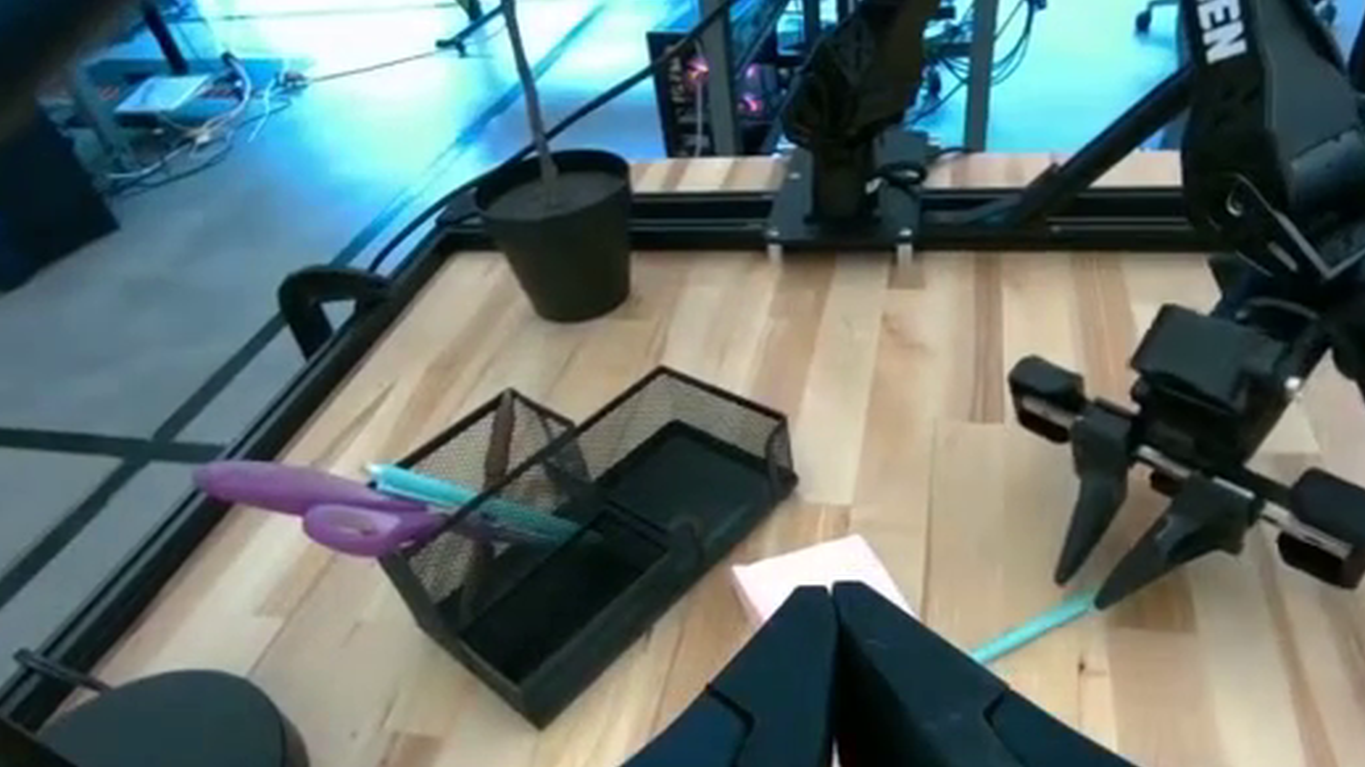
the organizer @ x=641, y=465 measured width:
14.1 cm
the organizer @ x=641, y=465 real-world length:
21.4 cm
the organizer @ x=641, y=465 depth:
53.7 cm
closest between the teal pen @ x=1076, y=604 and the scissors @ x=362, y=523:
the scissors
